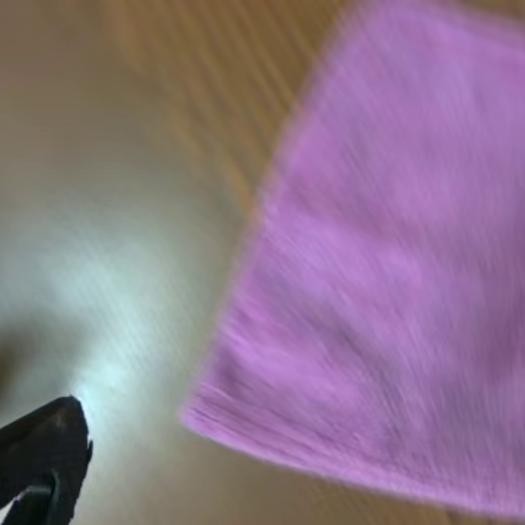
**Which way is the purple cloth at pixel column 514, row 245 from the gripper, left or right? Reply in plain English.**
Right, judging by the image.

**How far is it, along the gripper's heading, from the fingertips to the purple cloth? Measure in mm. Reply in plain English.**
Still 167 mm.

